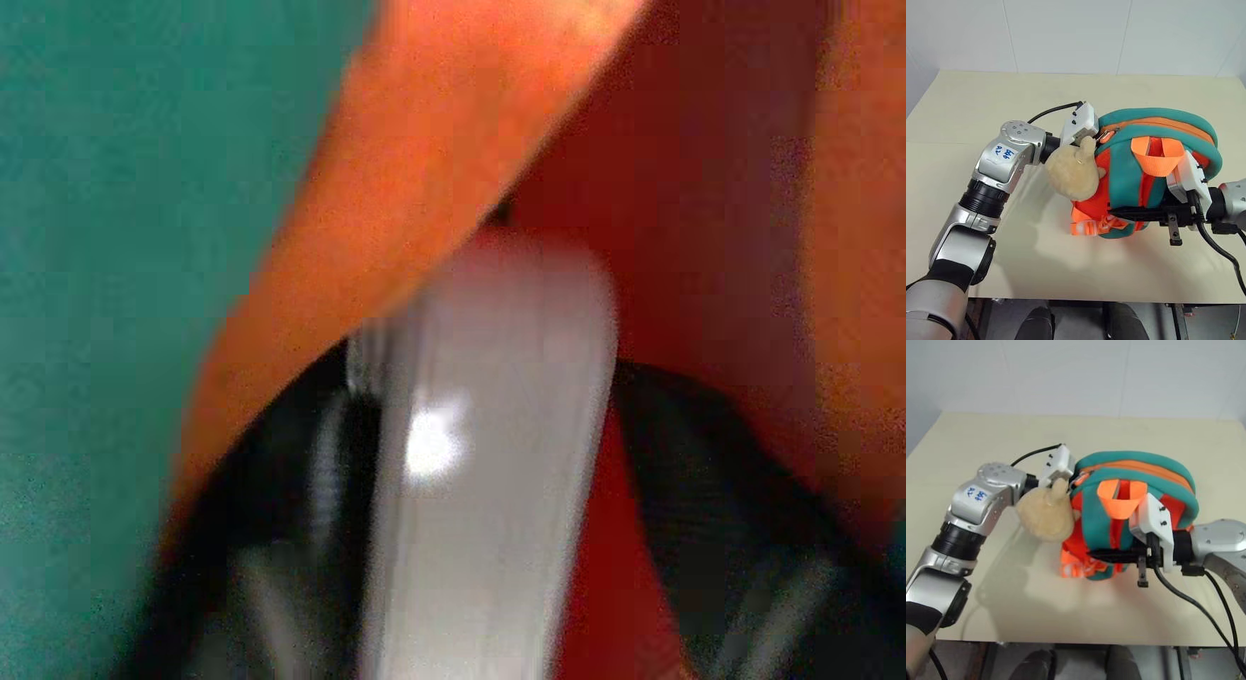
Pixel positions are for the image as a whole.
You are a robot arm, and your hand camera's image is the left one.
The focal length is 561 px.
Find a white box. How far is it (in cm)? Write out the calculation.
Position in the image: (481, 468)
Edge pixels: (380, 458), (595, 458)
Size in the image = 595 − 380 = 215 px
True size ≈ 2.6 cm
Distance = focal length × true size ÷ size in the image = 561 × 2.6 ÷ 215 = 6.8 cm
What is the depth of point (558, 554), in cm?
7.1
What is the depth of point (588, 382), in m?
0.066
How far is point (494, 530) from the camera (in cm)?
6.9
